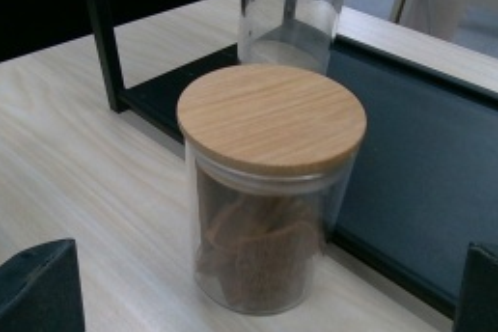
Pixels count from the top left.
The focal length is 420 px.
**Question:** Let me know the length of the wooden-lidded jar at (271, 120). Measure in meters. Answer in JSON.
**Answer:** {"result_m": 0.102}

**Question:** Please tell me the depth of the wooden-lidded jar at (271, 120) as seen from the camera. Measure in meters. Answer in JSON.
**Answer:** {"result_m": 0.143}

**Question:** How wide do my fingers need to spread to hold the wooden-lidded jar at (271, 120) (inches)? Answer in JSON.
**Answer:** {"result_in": 2.4}

